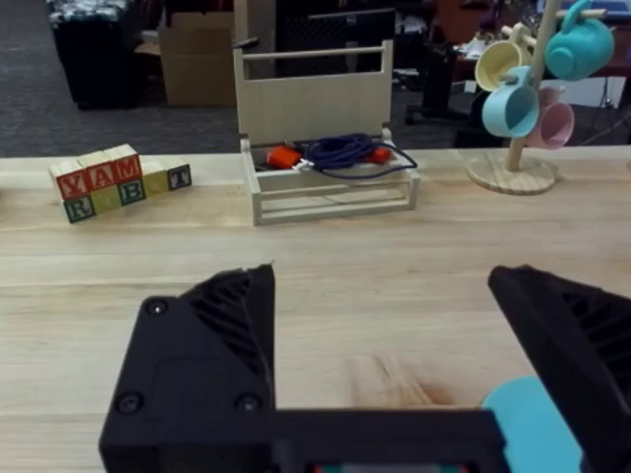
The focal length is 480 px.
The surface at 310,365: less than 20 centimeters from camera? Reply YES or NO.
NO
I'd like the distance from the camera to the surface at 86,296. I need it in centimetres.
Looks like 41.9 centimeters.
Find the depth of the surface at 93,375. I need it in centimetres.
35.0 centimeters from the camera.
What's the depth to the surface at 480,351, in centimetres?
Roughly 38.7 centimeters from the viewpoint.
